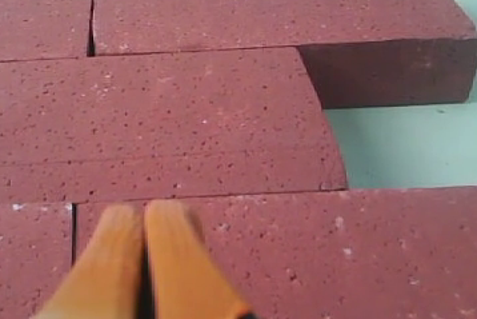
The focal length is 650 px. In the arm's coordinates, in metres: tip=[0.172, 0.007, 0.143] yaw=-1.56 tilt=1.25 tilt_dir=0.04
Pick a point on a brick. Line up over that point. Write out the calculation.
Brick: at (352, 280)
Where the gripper would land: below the picture
Error right in the picture ≈ 0.072 m
Error up in the picture ≈ 0.075 m
Picture right, in the arm's axes = (cos(yaw), sin(yaw)) = (cos(-1.56), sin(-1.56)) = (0.011, -1.000)
Picture up, in the arm's axes = (-sin(yaw), cos(yaw)) = (1.000, 0.011)
Move = error right * picture right + error up * picture up = 0.072 * (0.011, -1.000) + 0.075 * (1.000, 0.011) = (0.076, -0.071) m
New position = tip + move = (0.172, 0.007) + (0.076, -0.071) = (0.248, -0.064) m
Length of the move = sqrt(0.076^2 + (-0.071)^2) = 0.104 m
Already lined up (within 0.02 m)? 0.104 >= 0.02, so no
